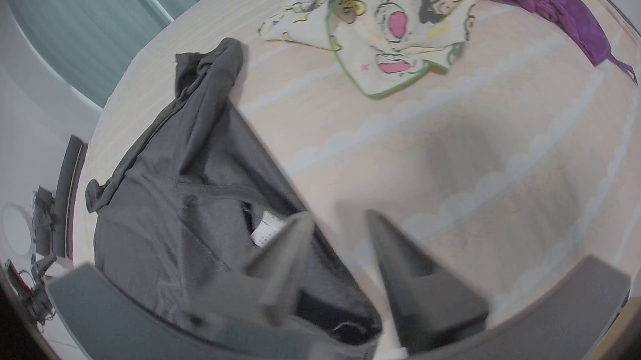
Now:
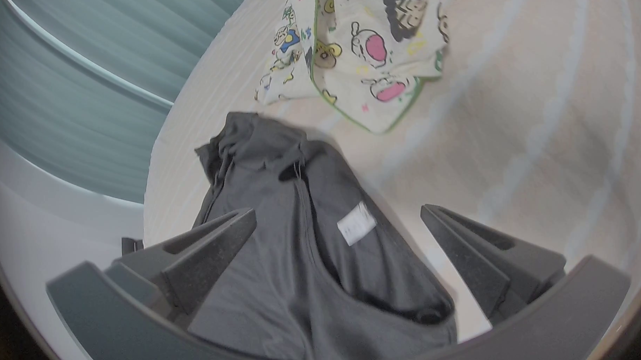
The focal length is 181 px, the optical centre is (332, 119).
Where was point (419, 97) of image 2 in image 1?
[420, 80]
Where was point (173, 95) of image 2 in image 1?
[177, 12]
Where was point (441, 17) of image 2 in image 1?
[470, 16]
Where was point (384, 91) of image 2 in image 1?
[388, 64]
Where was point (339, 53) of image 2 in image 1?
[362, 13]
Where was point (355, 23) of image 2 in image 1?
out of view
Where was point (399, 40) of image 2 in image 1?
[423, 22]
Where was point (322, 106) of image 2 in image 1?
[321, 57]
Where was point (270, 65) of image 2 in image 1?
[288, 6]
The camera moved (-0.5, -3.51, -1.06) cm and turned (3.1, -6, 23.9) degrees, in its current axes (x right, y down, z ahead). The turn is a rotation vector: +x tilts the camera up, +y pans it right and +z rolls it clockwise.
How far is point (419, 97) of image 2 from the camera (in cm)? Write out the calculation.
Same point in image 1: (420, 80)
Lens distortion: small
Corrected for the turn = (420, 80) rotated by (-3.1, 6, -23.9) degrees = (420, 51)
Shift in y = 51 - 97 = -46 px
Pixels from centre = 51 - 119 = -68 px
Depth = (focal length * move down - pixels from centre * move ahead) / shift = (181 * (-3.51) - (-68) * (-1.06)) / (-46) = (-635.31 - 72.08) / (-46) = -707.39 / (-46) = 15.4 cm
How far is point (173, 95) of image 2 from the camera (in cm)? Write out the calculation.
Same point in image 1: (177, 12)
Lens distortion: too large to triangulate
Depth: about 115.5 cm
